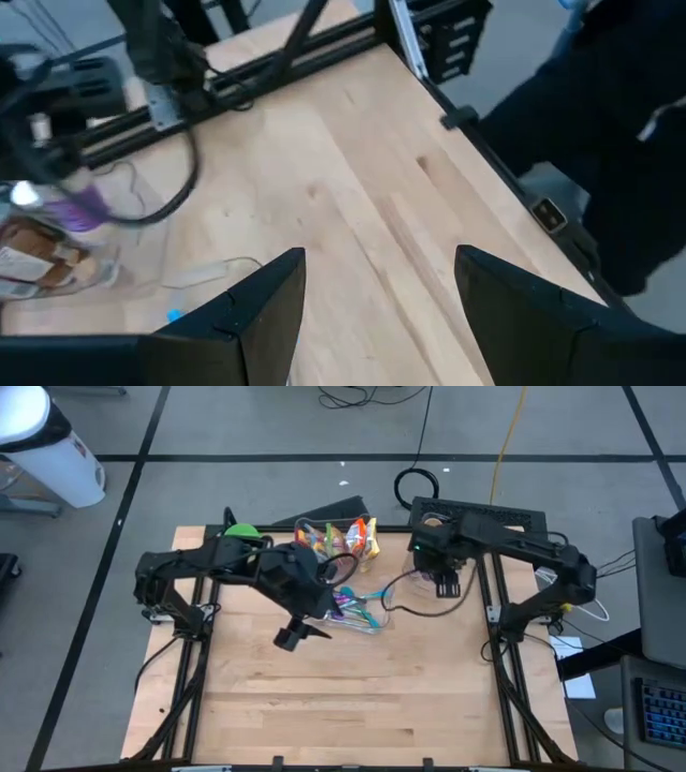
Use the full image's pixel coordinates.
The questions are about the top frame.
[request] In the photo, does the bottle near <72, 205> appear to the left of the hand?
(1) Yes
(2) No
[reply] 1
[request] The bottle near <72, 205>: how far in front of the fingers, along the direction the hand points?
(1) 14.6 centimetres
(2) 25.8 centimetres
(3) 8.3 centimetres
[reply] 2
